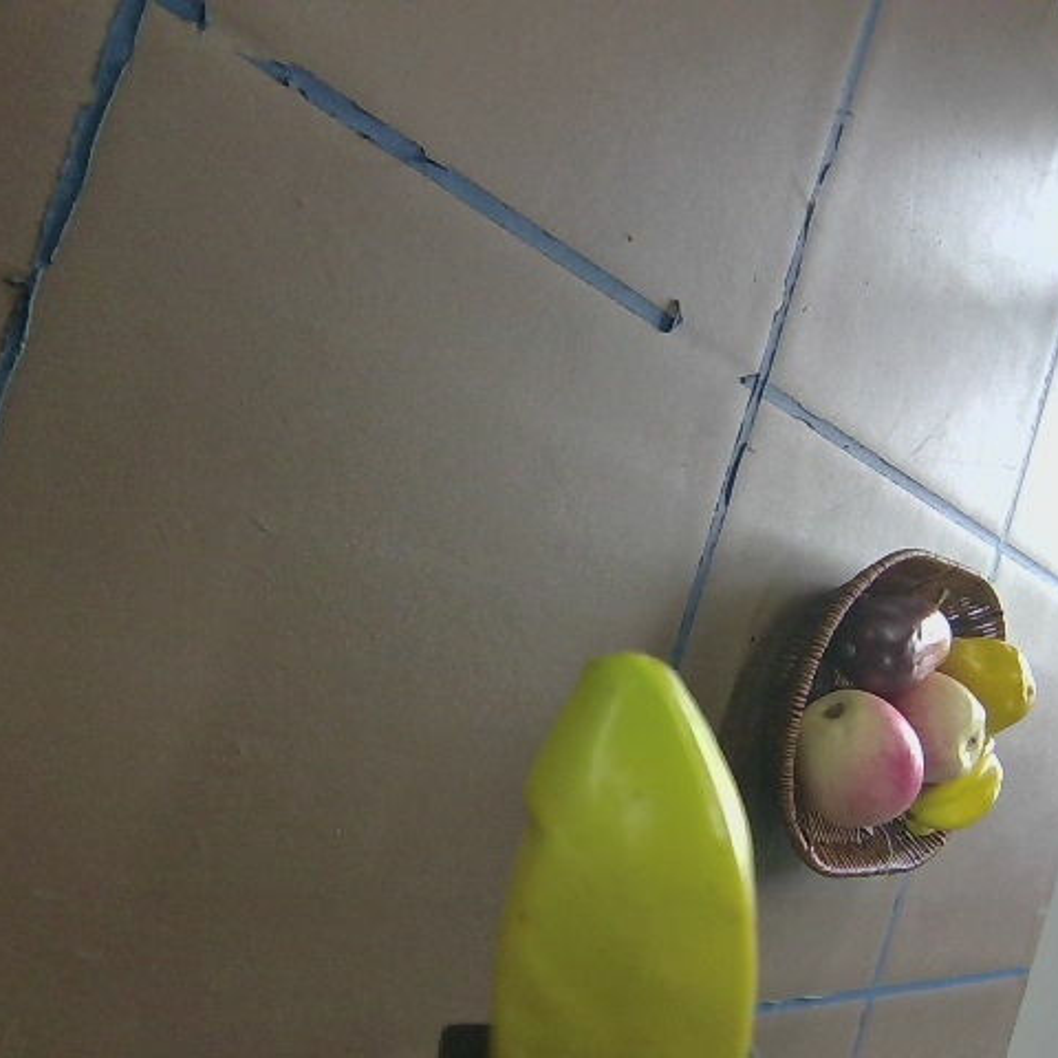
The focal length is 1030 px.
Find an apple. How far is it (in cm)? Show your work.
Location: (858, 750)
Edge pixels: (859, 691), (859, 825)
Apparent size = 825 - 691 = 134 px
True size ≈ 8.4 cm
Depth = focal length × true size / apparent size = 1030 × 8.4 / 134 = 64.6 cm
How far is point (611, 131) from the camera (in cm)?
49.7
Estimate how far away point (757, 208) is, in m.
0.58
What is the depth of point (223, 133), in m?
0.37
